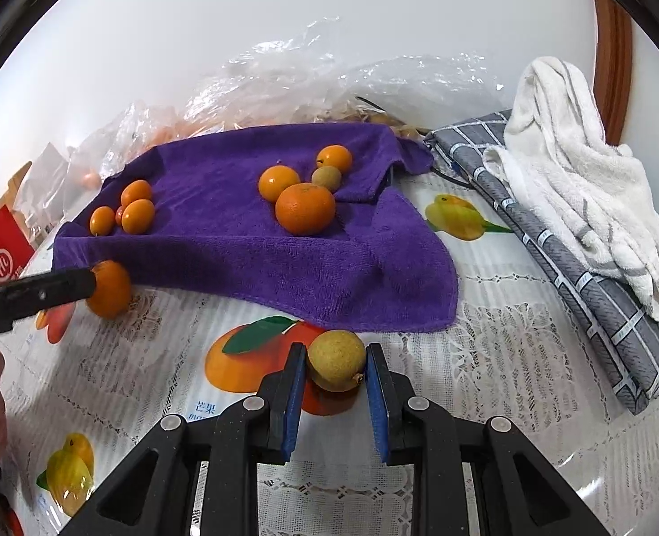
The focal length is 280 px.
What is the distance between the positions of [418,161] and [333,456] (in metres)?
0.268

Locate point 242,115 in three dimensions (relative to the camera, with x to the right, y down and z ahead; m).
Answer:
(-0.117, -0.206, 0.316)

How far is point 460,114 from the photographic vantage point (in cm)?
28.0

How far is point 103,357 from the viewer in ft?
0.440

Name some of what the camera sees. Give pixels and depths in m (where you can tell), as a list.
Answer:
- red box (2,254)
- white towel (576,165)
- purple towel (241,245): 0.141 m
- mandarin (109,288): 0.143 m
- small yellow-green fruit (335,365): 0.103 m
- tablecloth (487,401): 0.105 m

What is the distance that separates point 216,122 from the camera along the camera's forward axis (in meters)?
0.323

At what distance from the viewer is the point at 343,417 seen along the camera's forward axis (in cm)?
11.0

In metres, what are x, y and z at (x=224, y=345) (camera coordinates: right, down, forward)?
(-0.058, 0.042, 0.140)

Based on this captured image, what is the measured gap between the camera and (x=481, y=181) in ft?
0.661

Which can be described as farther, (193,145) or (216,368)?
(193,145)

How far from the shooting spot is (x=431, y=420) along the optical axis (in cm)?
6.6

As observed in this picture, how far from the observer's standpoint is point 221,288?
0.160 metres

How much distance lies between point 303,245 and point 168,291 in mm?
110

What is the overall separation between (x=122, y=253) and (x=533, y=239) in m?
0.301

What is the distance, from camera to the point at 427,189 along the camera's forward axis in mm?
235

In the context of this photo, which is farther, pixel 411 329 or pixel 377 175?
pixel 377 175

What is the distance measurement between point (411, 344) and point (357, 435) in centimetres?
5.4

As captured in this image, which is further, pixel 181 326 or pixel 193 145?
pixel 193 145
